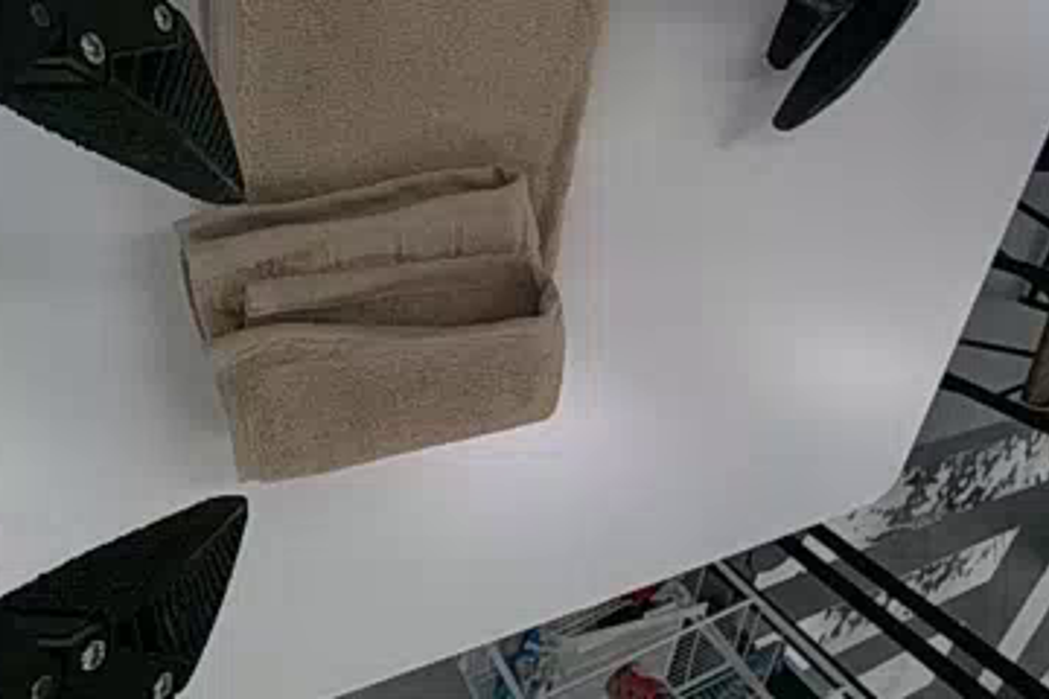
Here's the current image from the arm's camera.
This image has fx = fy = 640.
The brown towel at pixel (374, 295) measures 15.7 cm across.
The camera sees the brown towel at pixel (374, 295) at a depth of 28.7 cm.
